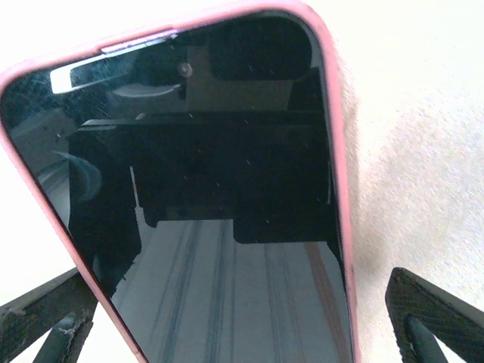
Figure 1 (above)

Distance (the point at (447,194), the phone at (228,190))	65 mm
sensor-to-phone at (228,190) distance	72 mm
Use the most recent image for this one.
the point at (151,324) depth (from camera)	92 mm
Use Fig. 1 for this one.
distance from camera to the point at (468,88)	72 mm
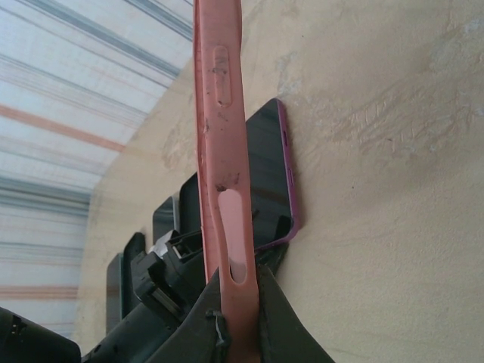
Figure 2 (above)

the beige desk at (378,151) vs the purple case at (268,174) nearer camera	The beige desk
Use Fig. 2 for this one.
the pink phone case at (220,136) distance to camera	74 mm
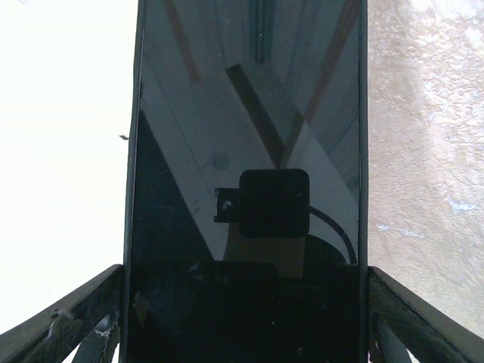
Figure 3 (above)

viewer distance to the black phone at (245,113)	91 mm
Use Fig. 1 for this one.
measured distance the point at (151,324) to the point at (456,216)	99 mm
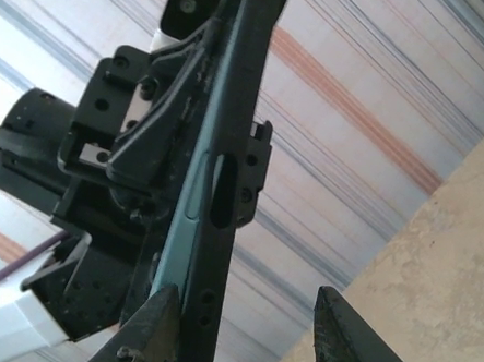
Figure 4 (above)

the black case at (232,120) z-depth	112 mm
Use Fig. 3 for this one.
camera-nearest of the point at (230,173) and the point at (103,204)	The point at (230,173)
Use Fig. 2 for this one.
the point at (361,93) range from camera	234 mm
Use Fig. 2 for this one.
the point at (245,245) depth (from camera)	73 mm
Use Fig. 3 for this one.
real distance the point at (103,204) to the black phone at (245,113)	92 mm
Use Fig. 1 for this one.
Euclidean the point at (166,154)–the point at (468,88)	75 mm
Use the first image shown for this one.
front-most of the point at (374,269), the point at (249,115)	The point at (249,115)
